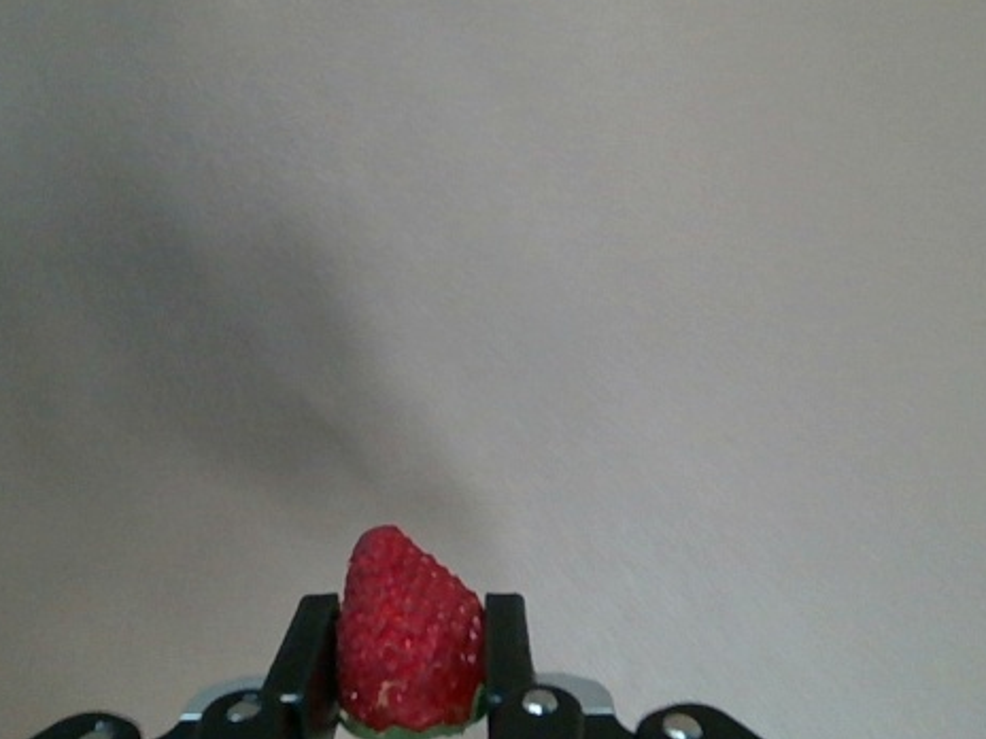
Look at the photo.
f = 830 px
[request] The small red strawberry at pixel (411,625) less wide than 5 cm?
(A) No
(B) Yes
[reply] B
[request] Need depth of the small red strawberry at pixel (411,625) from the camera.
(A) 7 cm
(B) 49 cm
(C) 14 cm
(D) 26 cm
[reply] C
